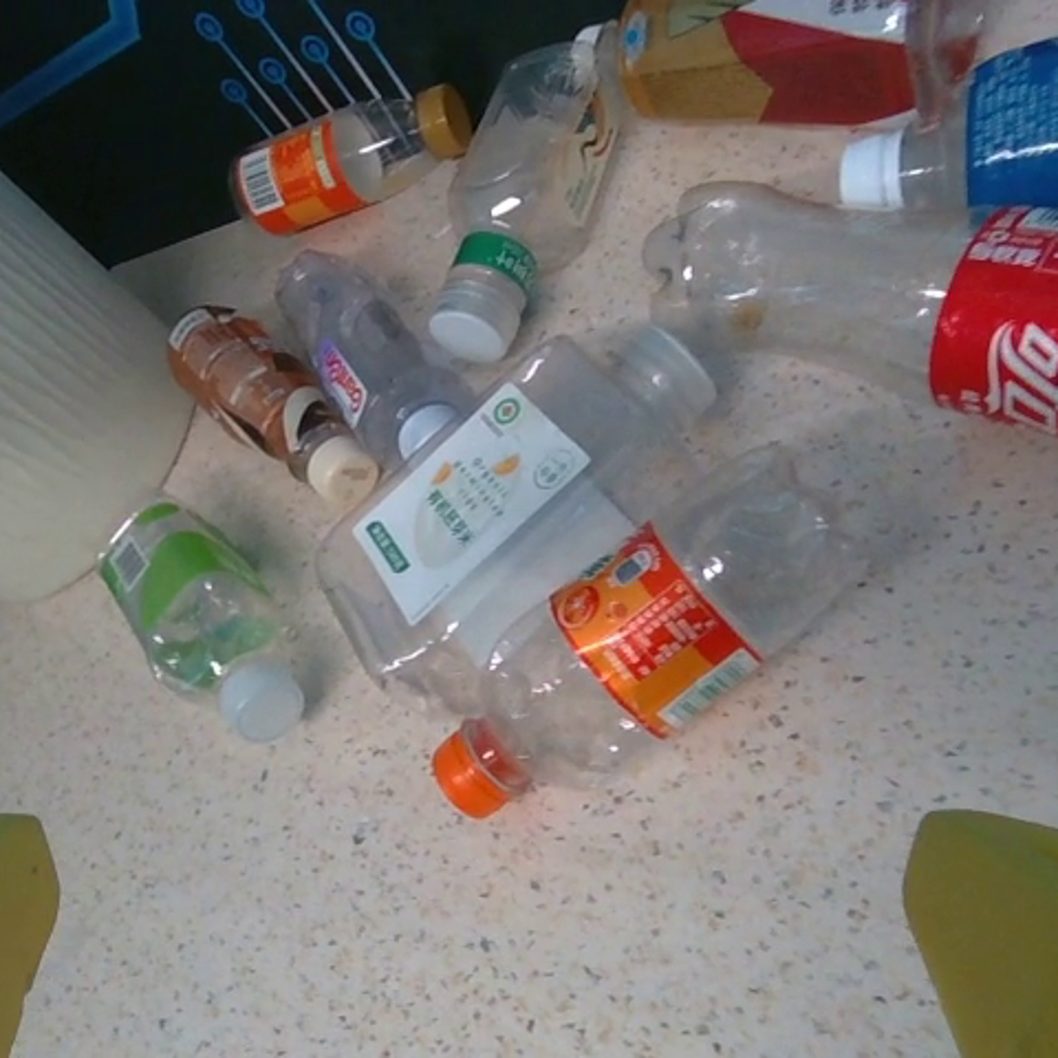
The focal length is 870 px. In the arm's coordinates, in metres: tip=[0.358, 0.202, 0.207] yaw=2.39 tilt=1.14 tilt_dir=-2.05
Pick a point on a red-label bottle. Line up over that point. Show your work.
Red-label bottle: pixel (990, 331)
Going straight down, the gripper lands at: (852, 1015)
Offset right in the image ~ 0.089 m
Offset up in the image ~ 0.157 m
Image right, in the arm's axes = (cos(yaw), sin(yaw)) = (cos(2.39), sin(2.39)) = (-0.731, 0.683)
Image up, in the arm's axes = (-sin(yaw), cos(yaw)) = (-0.683, -0.731)
Move = offset right * image right + offset up * image up = 0.089 * (-0.731, 0.683) + 0.157 * (-0.683, -0.731) = (-0.172, -0.054) m
New position = tip + move = (0.358, 0.202) + (-0.172, -0.054) = (0.186, 0.148) m
Distance to move = sqrt((-0.172)**2 + (-0.054)**2) = 0.180 m
Lined up to begin with (within 0.02 m)? 0.180 >= 0.02, so no
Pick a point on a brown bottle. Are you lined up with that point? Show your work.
Brown bottle: pixel (252, 386)
Going straight down, the gripper lands at: (852, 1015)
Offset right in the image ~ -0.210 m
Offset up in the image ~ 0.292 m
Image right, in the arm's axes = (cos(yaw), sin(yaw)) = (cos(2.39), sin(2.39)) = (-0.731, 0.683)
Image up, in the arm's axes = (-sin(yaw), cos(yaw)) = (-0.683, -0.731)
Move = offset right * image right + offset up * image up = -0.210 * (-0.731, 0.683) + 0.292 * (-0.683, -0.731) = (-0.046, -0.357) m
New position = tip + move = (0.358, 0.202) + (-0.046, -0.357) = (0.312, -0.155) m
Distance to move = sqrt((-0.046)**2 + (-0.357)**2) = 0.360 m
Lined up (within 0.02 m)? 0.360 >= 0.02, so no
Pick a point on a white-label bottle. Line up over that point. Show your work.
White-label bottle: pixel (461, 514)
Going straight down, the gripper lands at: (852, 1015)
Offset right in the image ~ -0.086 m
Offset up in the image ~ 0.164 m
Image right, in the arm's axes = (cos(yaw), sin(yaw)) = (cos(2.39), sin(2.39)) = (-0.731, 0.683)
Image up, in the arm's axes = (-sin(yaw), cos(yaw)) = (-0.683, -0.731)
Move = offset right * image right + offset up * image up = -0.086 * (-0.731, 0.683) + 0.164 * (-0.683, -0.731) = (-0.049, -0.179) m
New position = tip + move = (0.358, 0.202) + (-0.049, -0.179) = (0.309, 0.023) m
Distance to move = sqrt((-0.049)**2 + (-0.179)**2) = 0.186 m
Lined up to begin with (within 0.02 m)? 0.186 >= 0.02, so no
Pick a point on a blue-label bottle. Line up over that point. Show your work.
Blue-label bottle: pixel (1056, 100)
Going straight down, the gripper lands at: (852, 1015)
Offset right in the image ~ 0.129 m
Offset up in the image ~ 0.225 m
Image right, in the arm's axes = (cos(yaw), sin(yaw)) = (cos(2.39), sin(2.39)) = (-0.731, 0.683)
Image up, in the arm's axes = (-sin(yaw), cos(yaw)) = (-0.683, -0.731)
Move = offset right * image right + offset up * image up = 0.129 * (-0.731, 0.683) + 0.225 * (-0.683, -0.731) = (-0.248, -0.076) m
New position = tip + move = (0.358, 0.202) + (-0.248, -0.076) = (0.110, 0.126) m
Distance to move = sqrt((-0.248)**2 + (-0.076)**2) = 0.259 m
Lined up to begin with (within 0.02 m)? 0.259 >= 0.02, so no
